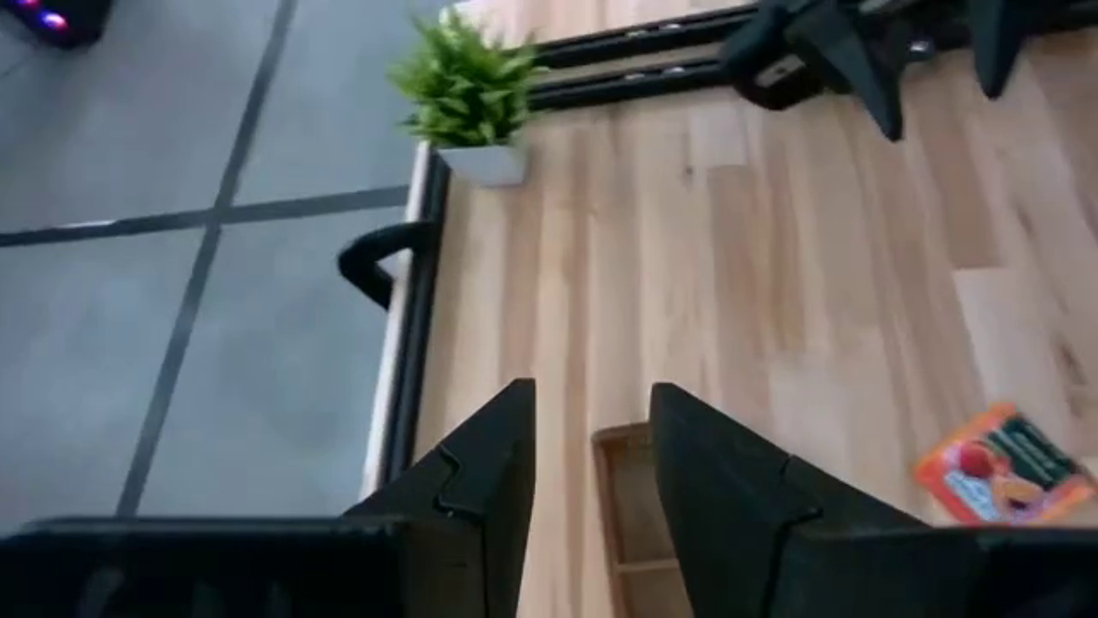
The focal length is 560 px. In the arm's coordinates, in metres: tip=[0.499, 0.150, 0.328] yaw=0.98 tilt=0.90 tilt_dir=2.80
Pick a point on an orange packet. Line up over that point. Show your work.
Orange packet: pixel (1001, 478)
Spot straight below the gripper: (709, 559)
Offset right in the image ≈ 0.181 m
Offset up in the image ≈ 0.039 m
Image right, in the arm's axes = (cos(yaw), sin(yaw)) = (cos(0.98), sin(0.98)) = (0.557, 0.830)
Image up, in the arm's axes = (-sin(yaw), cos(yaw)) = (-0.830, 0.557)
Move = offset right × image right + offset up × image up = 0.181 × (0.557, 0.830) + 0.039 × (-0.830, 0.557) = (0.068, 0.172) m
Goal = tip + move = (0.499, 0.150) + (0.068, 0.172) = (0.567, 0.322) m
Distance to move = √(0.068² + 0.172²) = 0.185 m
Lined up to begin with (within 0.02 m)? 0.185 ≥ 0.02, so no
